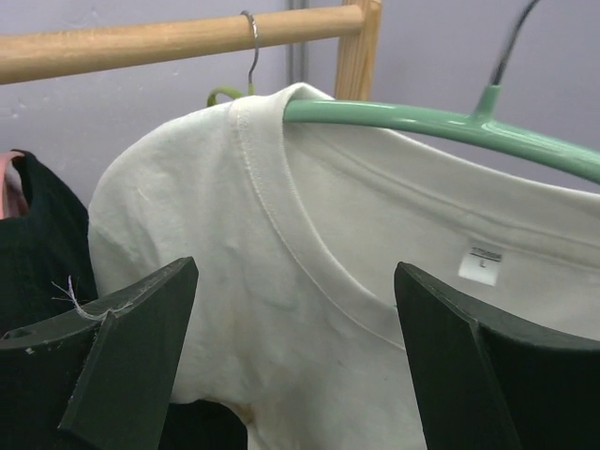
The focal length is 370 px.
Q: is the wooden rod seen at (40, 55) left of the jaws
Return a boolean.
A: true
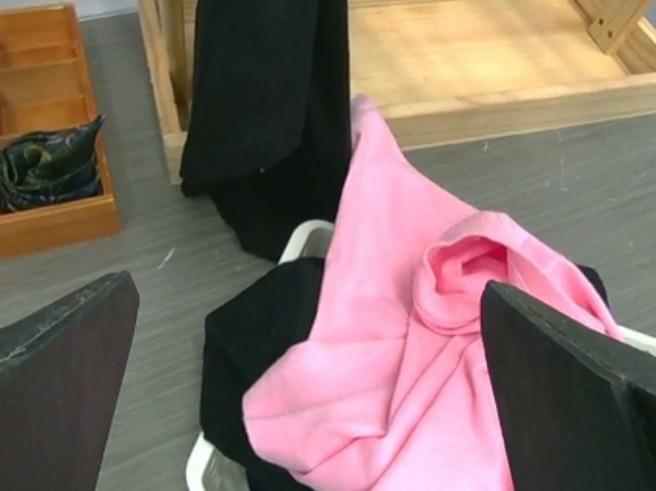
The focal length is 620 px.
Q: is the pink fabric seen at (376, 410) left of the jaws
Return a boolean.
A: false
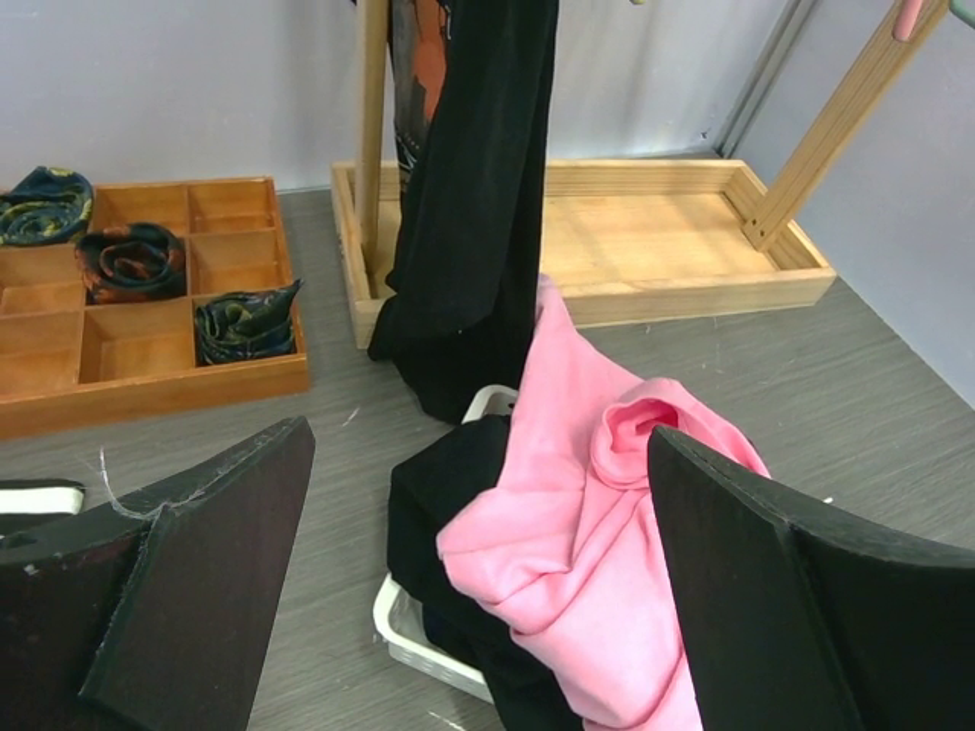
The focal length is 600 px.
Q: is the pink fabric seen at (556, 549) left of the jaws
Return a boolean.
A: false
